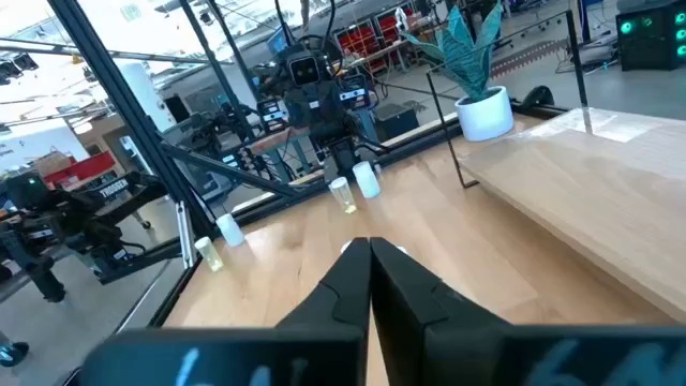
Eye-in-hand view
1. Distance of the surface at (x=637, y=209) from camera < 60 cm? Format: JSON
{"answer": true}
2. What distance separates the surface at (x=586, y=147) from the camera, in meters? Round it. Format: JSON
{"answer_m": 0.38}
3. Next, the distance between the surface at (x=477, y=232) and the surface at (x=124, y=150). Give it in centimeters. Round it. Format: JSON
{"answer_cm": 327}
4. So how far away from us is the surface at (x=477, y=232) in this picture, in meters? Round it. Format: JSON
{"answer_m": 0.41}
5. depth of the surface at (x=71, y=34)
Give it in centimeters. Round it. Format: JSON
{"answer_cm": 62}
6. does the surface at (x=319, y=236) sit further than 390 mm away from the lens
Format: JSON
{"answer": true}
